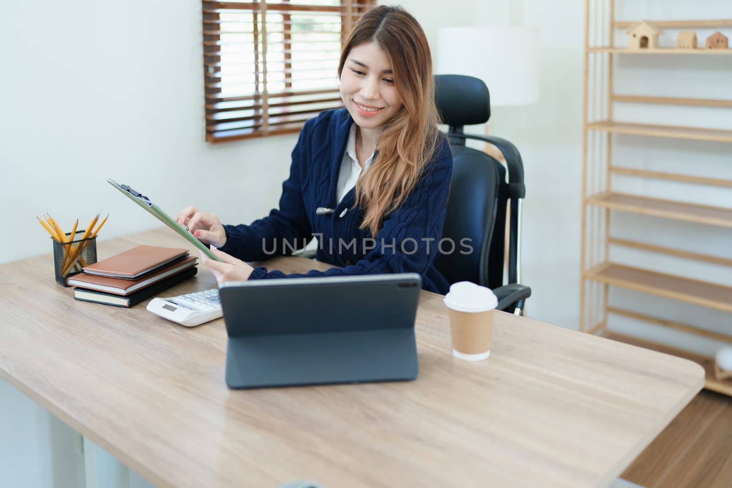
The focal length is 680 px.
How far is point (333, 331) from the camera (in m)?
1.173
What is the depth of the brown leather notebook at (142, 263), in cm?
162.6
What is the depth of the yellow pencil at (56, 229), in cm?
165.1
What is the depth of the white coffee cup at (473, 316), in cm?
122.9
